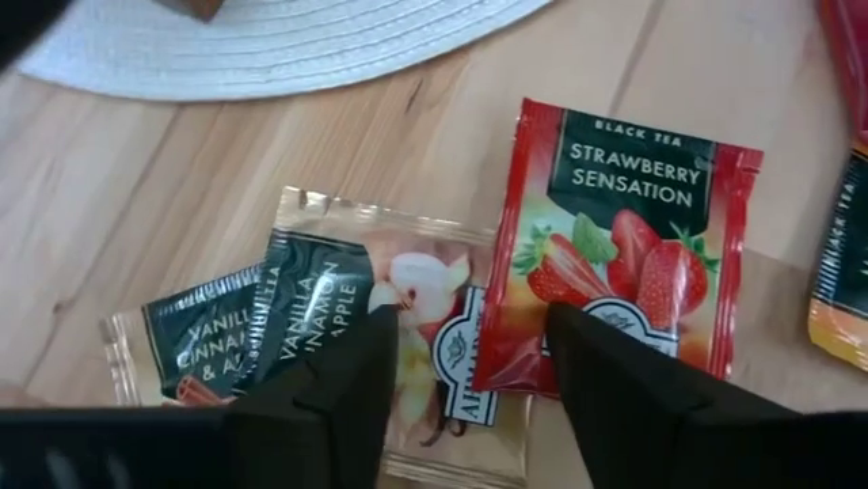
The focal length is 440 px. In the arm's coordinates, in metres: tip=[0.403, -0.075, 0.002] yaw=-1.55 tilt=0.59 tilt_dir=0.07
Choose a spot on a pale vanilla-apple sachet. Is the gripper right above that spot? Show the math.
Pale vanilla-apple sachet: pixel (408, 291)
Where the gripper would land: (477, 325)
Error right in the picture ≈ -0.018 m
Error up in the picture ≈ 0.009 m
Picture right, in the arm's axes = (cos(yaw), sin(yaw)) = (cos(-1.55), sin(-1.55)) = (0.021, -1.000)
Picture up, in the arm's axes = (-sin(yaw), cos(yaw)) = (1.000, 0.021)
Move = error right * picture right + error up * picture up = -0.018 * (0.021, -1.000) + 0.009 * (1.000, 0.021) = (0.009, 0.018) m
Goal = tip + move = (0.403, -0.075) + (0.009, 0.018) = (0.412, -0.057) m
Length of the move = sqrt(0.009^2 + 0.018^2) = 0.02012 m
Lined up (within 0.02 m)? 0.02012 >= 0.02, so no
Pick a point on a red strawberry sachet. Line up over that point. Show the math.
Red strawberry sachet: pixel (624, 258)
Where the gripper would land: (477, 325)
Error right in the picture ≈ 0.037 m
Error up in the picture ≈ 0.016 m
Picture right, in the arm's axes = (cos(yaw), sin(yaw)) = (cos(-1.55), sin(-1.55)) = (0.021, -1.000)
Picture up, in the arm's axes = (-sin(yaw), cos(yaw)) = (1.000, 0.021)
Move = error right * picture right + error up * picture up = 0.037 * (0.021, -1.000) + 0.016 * (1.000, 0.021) = (0.017, -0.037) m
Goal = tip + move = (0.403, -0.075) + (0.017, -0.037) = (0.420, -0.112) m
Length of the move = sqrt(0.017^2 + (-0.037)^2) = 0.041 m
Lined up before the move (within 0.02 m)? 0.041 >= 0.02, so no
